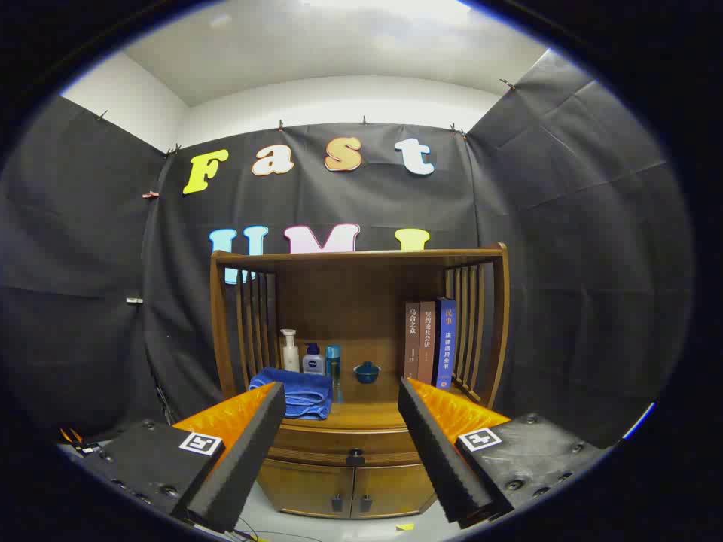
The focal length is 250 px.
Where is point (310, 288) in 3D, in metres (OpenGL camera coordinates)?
(-0.157, -0.062, -0.749)

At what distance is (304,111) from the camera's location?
1.35 meters

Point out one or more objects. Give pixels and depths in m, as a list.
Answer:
- folded blue towel (297, 390): 0.455 m
- small dark knob (355, 456): 0.344 m
- small dark-blue-capped bottle (313, 360): 0.620 m
- small dark blue lidded bowl (367, 372): 0.609 m
- desk (372, 415): 0.435 m
- cabinet (355, 331): 0.735 m

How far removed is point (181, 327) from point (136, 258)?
0.53 meters

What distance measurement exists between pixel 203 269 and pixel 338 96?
165.7 cm

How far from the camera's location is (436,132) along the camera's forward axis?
1.30 meters

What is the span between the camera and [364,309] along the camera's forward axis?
2.428ft

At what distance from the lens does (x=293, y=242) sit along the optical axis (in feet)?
3.71

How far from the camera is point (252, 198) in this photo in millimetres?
1173

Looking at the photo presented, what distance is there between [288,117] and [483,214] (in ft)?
4.75

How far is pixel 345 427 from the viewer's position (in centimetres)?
38.5

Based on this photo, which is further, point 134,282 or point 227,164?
point 227,164

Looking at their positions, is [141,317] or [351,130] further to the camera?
[351,130]

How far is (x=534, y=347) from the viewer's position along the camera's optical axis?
0.77 m

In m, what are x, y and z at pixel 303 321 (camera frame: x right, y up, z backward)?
(-0.179, -0.179, -0.741)

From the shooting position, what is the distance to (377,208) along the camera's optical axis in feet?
3.87

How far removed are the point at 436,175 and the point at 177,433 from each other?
143.8 centimetres

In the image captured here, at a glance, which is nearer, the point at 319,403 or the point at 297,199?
the point at 319,403
